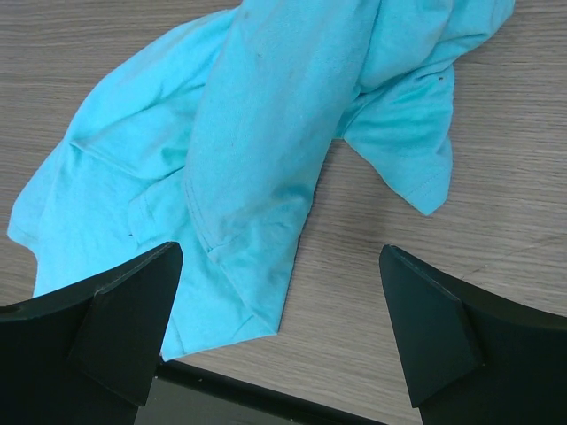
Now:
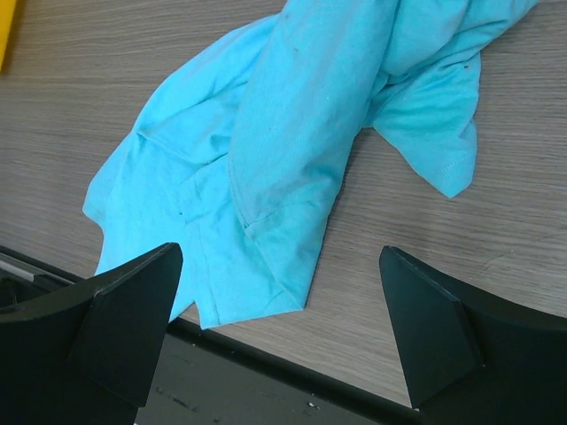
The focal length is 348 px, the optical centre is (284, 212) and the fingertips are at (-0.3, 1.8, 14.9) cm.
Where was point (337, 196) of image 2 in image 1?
[309, 213]
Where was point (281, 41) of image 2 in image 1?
[240, 44]
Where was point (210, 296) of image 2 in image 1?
[172, 325]
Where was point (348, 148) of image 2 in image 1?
[320, 165]
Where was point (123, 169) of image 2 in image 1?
[56, 186]
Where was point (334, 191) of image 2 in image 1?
[305, 210]
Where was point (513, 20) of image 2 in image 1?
[491, 34]
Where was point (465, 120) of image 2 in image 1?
[441, 136]
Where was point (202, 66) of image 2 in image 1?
[146, 67]
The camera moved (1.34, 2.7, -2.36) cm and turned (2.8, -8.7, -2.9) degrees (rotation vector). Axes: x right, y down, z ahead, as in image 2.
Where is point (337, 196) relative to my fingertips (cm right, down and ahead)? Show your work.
In image 1: (309, 213)
Lens distortion: small
With the camera's turn undone = (309, 213) rotated by (-2.8, 8.7, 2.9) degrees = (363, 233)
Shift in y = 233 - 196 = 37 px
Pixels from centre = 233 - 212 = 21 px
Depth = (focal length * move down - pixels from centre * move ahead) / shift = (348 * 2.7 - 21 * (-2.36)) / 37 = (939.6 - (-49.56)) / 37 = 989.16 / 37 = 26.7 cm
Right of the camera = (x - centre x) * depth / focal length = (337 - 284) * 26.7 / 348 = 4.1 cm
Down from the camera = (y - centre y) * depth / focal length = (196 - 212) * 26.7 / 348 = -1.2 cm
From the fingertips = (right, down, depth) - fingertips = (4.1, -1.2, 26.7) - (-0.3, 1.8, 14.9) = (4.4, -3.0, 11.8) cm
If I closed now, would that point be between the fingertips? no
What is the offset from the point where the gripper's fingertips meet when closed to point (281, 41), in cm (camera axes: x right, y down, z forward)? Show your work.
In image 1: (240, 44)
Lens distortion: small
With the camera's turn undone = (240, 44) rotated by (-2.8, 8.7, 2.9) degrees = (301, 65)
Shift in y = 65 - 41 = 24 px
Pixels from centre = 65 - 212 = -147 px
Depth = (focal length * move down - pixels from centre * move ahead) / shift = (348 * 2.7 - (-147) * (-2.36)) / 24 = (939.6 - 346.92) / 24 = 592.68 / 24 = 24.7 cm
Right of the camera = (x - centre x) * depth / focal length = (281 - 284) * 24.7 / 348 = -0.2 cm
Down from the camera = (y - centre y) * depth / focal length = (41 - 212) * 24.7 / 348 = -12.1 cm
From the fingertips = (right, down, depth) - fingertips = (-0.2, -12.1, 24.7) - (-0.3, 1.8, 14.9) = (0.1, -13.9, 9.8) cm
If I closed now, would that point be between the fingertips? no
